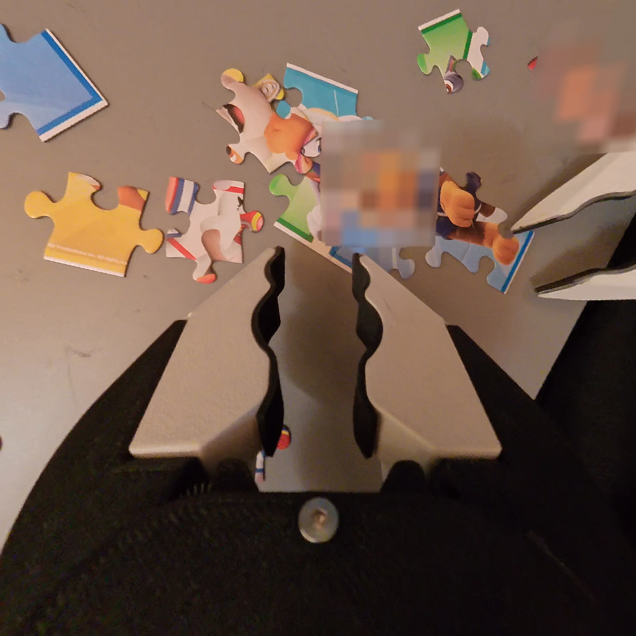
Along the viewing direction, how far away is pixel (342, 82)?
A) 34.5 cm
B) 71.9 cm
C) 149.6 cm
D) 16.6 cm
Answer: D
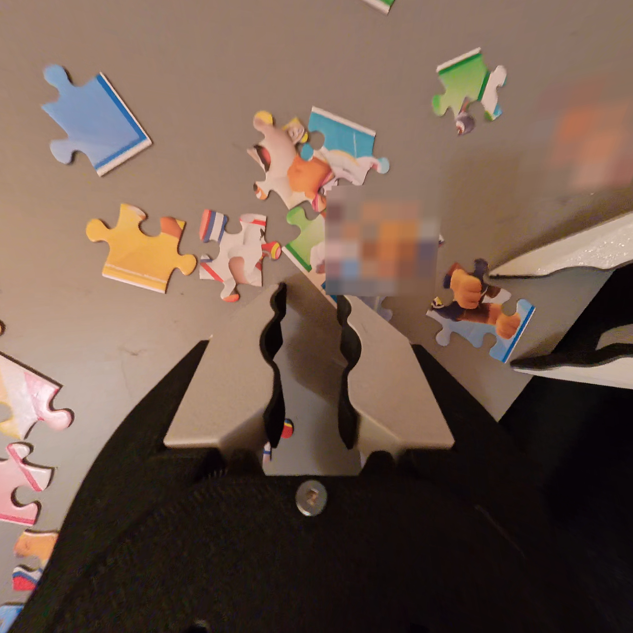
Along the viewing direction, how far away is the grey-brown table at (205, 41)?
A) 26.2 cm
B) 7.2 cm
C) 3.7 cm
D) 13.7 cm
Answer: D
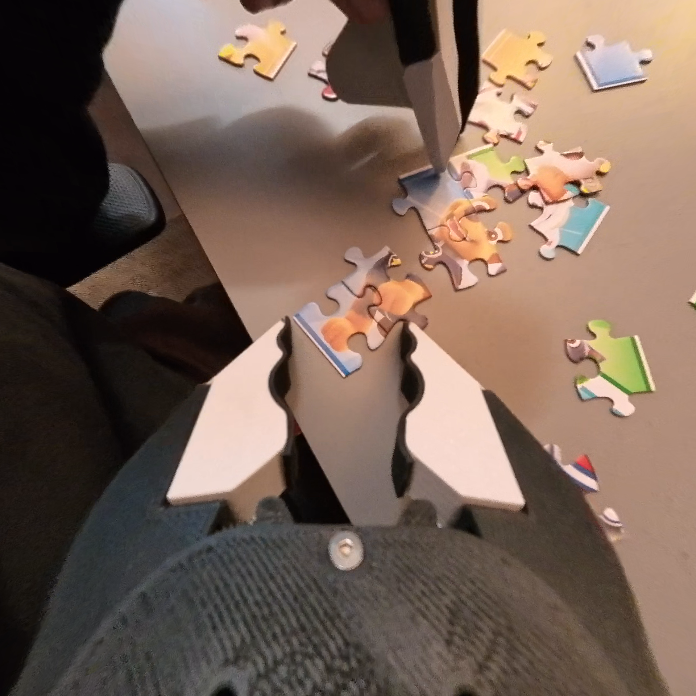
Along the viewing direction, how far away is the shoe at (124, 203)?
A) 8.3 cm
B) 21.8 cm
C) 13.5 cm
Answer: B
